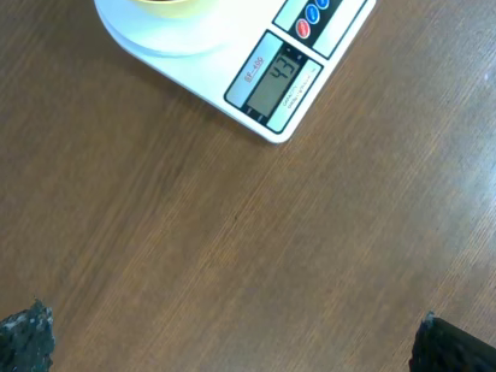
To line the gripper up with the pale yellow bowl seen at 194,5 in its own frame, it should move 3.2 cm left and 7.2 cm up.
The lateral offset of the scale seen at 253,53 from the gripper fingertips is 1.2 cm right.
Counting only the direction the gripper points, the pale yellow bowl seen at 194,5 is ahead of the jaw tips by 23.9 cm.
